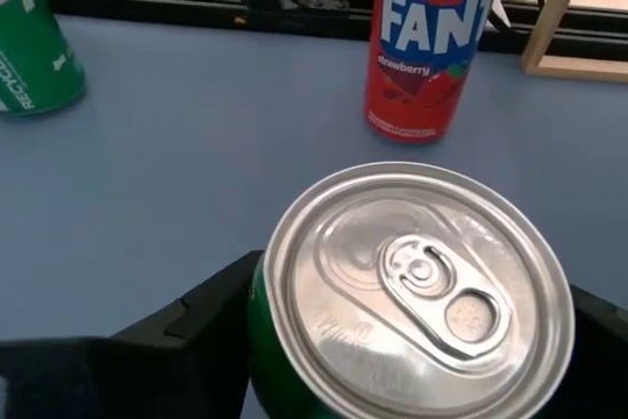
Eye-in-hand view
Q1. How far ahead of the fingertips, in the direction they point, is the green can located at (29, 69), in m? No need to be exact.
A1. 0.15

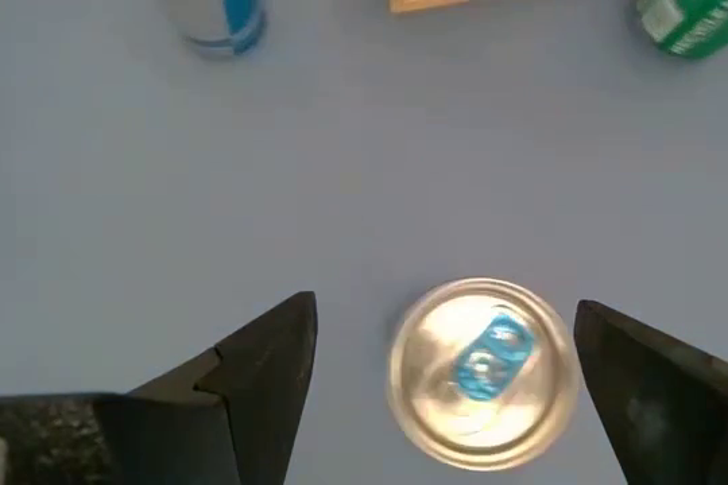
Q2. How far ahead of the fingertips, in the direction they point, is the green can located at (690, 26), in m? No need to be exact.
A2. 0.18

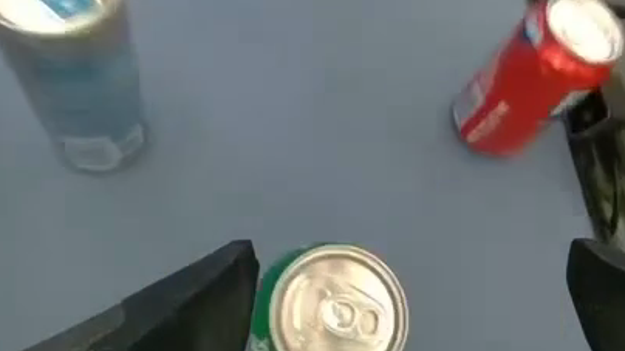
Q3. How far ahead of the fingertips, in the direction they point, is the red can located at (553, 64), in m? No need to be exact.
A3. 0.21

